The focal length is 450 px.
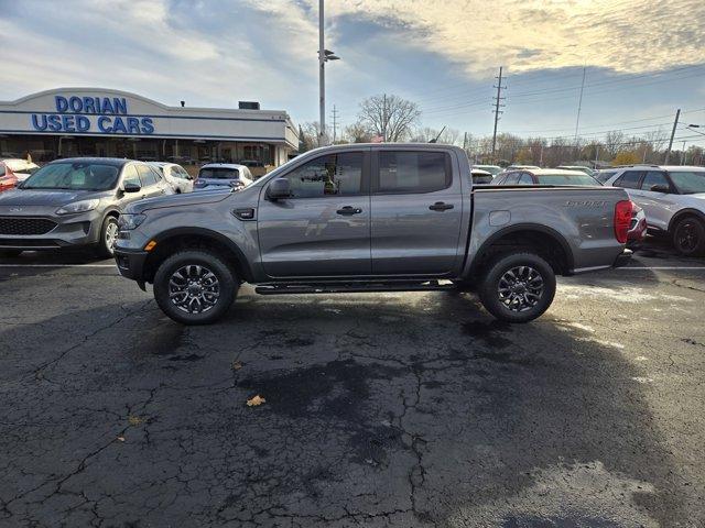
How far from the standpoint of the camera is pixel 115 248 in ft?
17.1

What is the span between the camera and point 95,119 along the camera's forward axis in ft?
107

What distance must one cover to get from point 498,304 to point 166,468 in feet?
12.5

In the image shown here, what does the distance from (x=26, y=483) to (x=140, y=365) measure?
158 centimetres

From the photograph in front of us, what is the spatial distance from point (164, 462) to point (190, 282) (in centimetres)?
258

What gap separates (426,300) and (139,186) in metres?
6.51

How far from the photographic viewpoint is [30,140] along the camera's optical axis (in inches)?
1369

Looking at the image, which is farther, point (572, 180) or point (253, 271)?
point (572, 180)

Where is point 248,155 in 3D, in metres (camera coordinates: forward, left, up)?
(36.06, 8.28, 8.63)

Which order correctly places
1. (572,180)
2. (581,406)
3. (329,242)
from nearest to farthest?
(581,406) → (329,242) → (572,180)

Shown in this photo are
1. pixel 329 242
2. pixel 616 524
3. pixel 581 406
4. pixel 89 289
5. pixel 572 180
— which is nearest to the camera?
pixel 616 524

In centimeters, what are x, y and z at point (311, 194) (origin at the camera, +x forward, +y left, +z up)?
(504, 46, 78)

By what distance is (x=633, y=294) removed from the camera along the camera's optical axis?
6699mm

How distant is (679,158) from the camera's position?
243 feet

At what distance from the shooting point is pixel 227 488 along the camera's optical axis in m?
2.57

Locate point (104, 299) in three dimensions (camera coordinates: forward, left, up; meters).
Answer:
(6.09, 3.34, -0.48)

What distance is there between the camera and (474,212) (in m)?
5.08

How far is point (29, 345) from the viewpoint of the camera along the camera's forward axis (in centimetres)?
452

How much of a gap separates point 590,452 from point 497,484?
772mm

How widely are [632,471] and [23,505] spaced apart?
3459mm

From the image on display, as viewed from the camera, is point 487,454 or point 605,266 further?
point 605,266

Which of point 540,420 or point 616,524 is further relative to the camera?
point 540,420

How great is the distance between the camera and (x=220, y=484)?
2605mm
